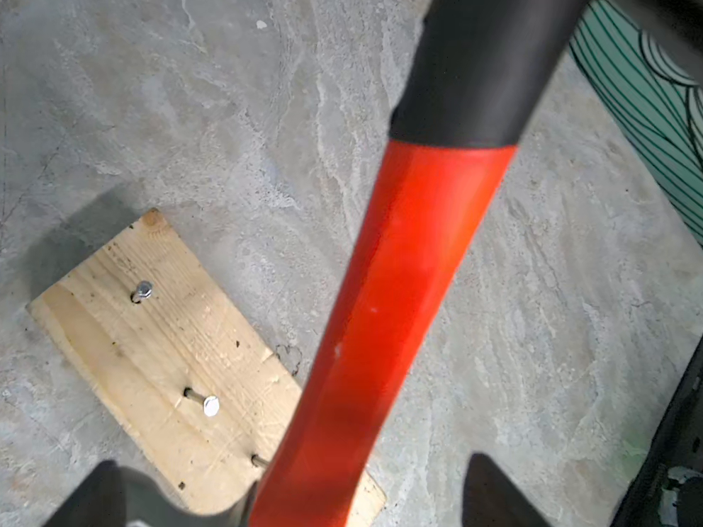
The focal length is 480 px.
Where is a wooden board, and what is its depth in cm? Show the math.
Location: (163, 345)
Opposite edges: (90, 256), (251, 455)
Apparent size = √((251 - 90)² + (455 - 256)²) = 256 px
Actual size ≈ 12.6 cm
Depth = focal length × actual size / apparent size = 480 × 12.6 / 256 = 23.6 cm
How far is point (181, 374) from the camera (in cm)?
24.3
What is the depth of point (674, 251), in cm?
49.0
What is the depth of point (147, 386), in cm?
23.6
